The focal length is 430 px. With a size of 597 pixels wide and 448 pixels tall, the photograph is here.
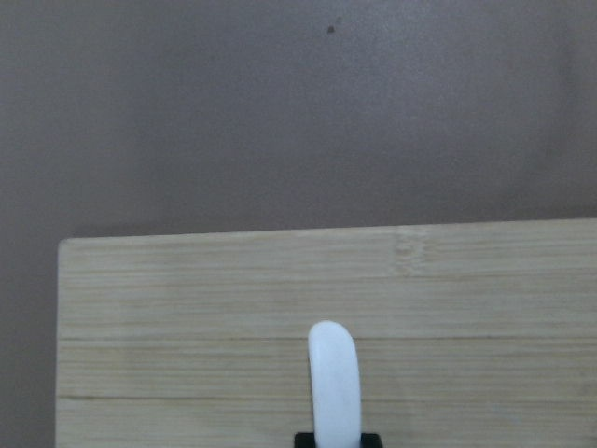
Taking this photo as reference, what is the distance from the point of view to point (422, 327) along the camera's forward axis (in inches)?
6.38

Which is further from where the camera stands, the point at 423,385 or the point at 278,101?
the point at 278,101

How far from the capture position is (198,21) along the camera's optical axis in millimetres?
202

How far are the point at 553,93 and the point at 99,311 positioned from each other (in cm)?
21.0

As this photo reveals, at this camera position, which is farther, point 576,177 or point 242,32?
point 242,32

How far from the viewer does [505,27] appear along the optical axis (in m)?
0.185

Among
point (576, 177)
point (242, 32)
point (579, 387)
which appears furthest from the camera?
point (242, 32)

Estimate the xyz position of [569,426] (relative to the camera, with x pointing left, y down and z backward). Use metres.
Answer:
(-0.097, 0.073, -0.153)

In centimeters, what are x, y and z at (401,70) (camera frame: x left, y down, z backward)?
(-4.5, -6.7, -18.9)

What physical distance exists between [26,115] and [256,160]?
11.6 centimetres

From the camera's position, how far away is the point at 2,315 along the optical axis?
201 mm

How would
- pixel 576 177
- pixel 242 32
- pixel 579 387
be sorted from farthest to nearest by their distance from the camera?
pixel 242 32, pixel 576 177, pixel 579 387

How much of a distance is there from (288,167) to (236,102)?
3.9cm

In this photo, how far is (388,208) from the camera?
0.605 feet

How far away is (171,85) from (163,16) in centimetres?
3.4

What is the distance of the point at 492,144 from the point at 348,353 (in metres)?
0.110

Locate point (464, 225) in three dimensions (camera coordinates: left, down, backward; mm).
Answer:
(-63, 1, -165)

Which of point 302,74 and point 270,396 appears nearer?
point 270,396

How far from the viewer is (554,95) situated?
180mm

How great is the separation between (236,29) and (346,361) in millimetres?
154

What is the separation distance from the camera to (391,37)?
190 millimetres

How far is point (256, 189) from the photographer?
0.192m

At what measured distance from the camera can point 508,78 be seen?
0.601ft
